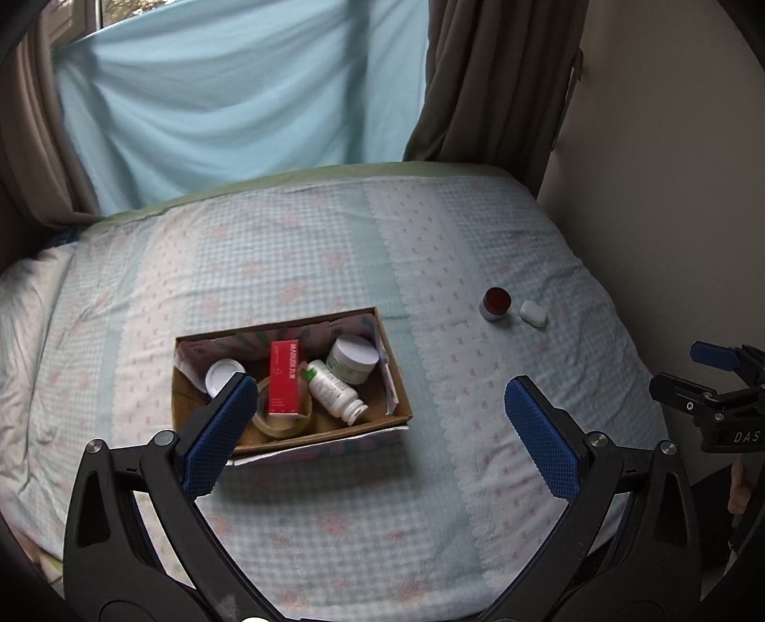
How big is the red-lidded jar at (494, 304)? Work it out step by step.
True size ≈ 6.7 cm
Endpoints: (488, 321), (502, 288)
Size in pixels = √((502 − 488)² + (321 − 288)²) = 36 px
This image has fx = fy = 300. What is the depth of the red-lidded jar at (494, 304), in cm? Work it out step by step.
Depth = focal length × true size ÷ size in pixels = 300 × 6.7 ÷ 36 = 55.8 cm
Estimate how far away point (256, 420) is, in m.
0.36
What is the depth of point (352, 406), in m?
0.39
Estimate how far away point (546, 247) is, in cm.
66.3
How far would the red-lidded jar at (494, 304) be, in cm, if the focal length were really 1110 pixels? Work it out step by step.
Depth = focal length × true size ÷ size in pixels = 1110 × 6.7 ÷ 36 = 206.6 cm
